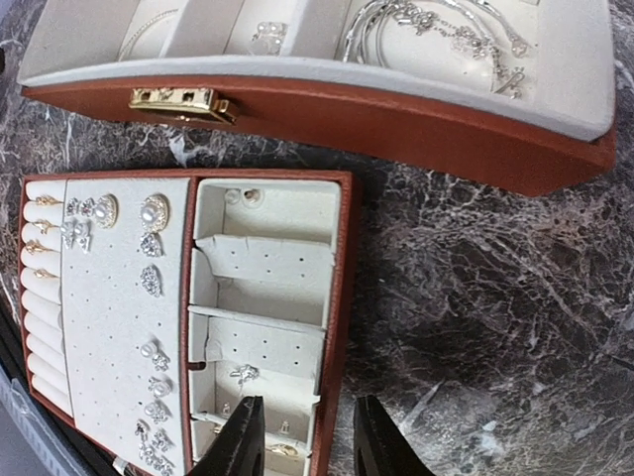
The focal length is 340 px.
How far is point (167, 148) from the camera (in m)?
0.154
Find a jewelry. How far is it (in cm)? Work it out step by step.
Position in the image: (151, 278)
Endpoints: (147, 265), (153, 296)
Size in the image = √((153 − 147)² + (296 − 265)²) = 32 px
Physical size ≈ 1.2 cm
Depth = focal length × physical size ÷ size in the image = 340 × 1.2 ÷ 32 = 12.8 cm
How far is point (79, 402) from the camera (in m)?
0.148
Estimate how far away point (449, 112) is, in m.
0.062
